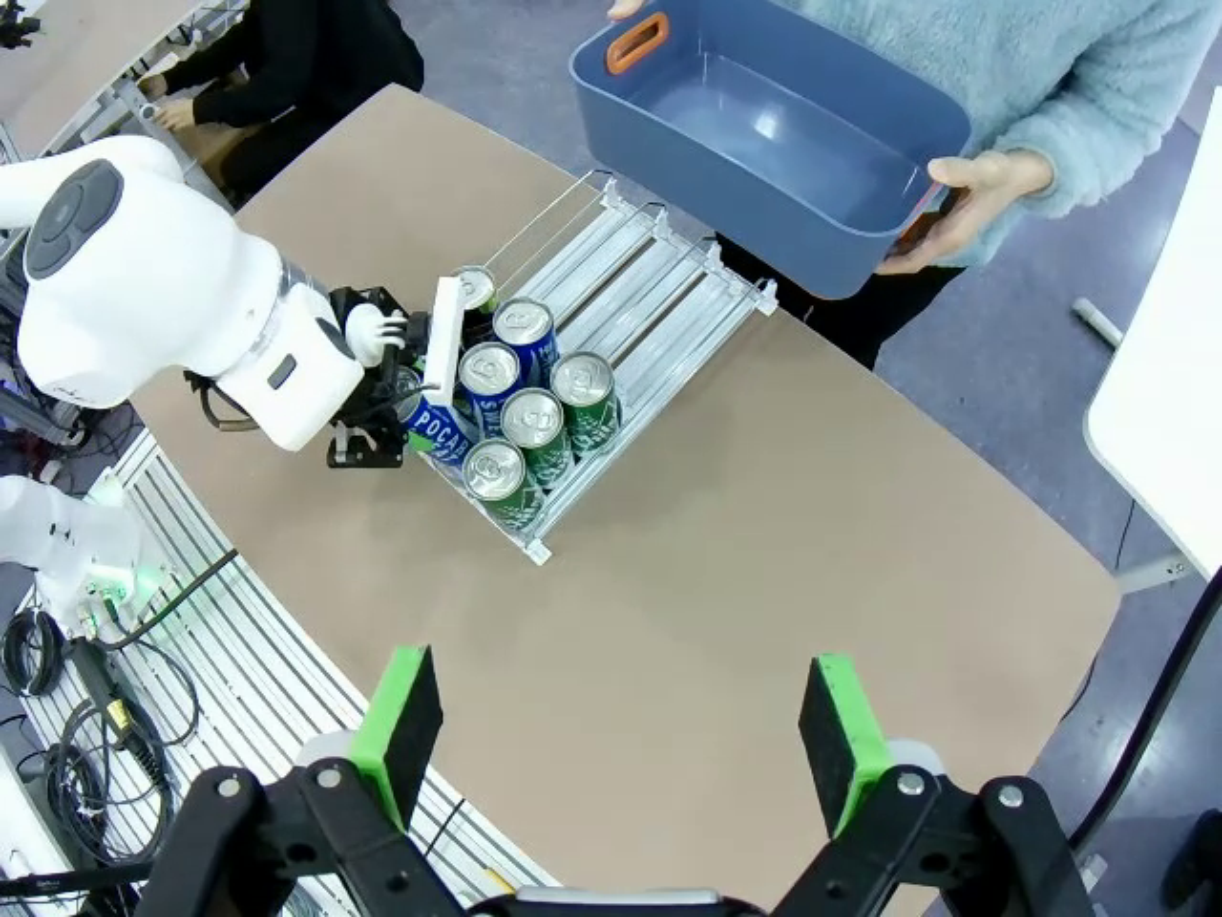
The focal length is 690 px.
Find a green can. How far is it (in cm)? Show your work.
Location: (531, 415)
Edge pixels: (519, 450), (565, 419)
Apparent size = sqrt((565 - 519)^2 + (450 - 419)^2) = 55 px
Real size ≈ 4.4 cm
Depth = focal length * real size / apparent size = 690 * 4.4 / 55 = 55.2 cm
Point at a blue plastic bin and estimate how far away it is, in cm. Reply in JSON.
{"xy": [760, 123], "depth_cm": 54.2}
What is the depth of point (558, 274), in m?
0.751
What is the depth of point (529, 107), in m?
1.932
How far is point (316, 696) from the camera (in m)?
0.759
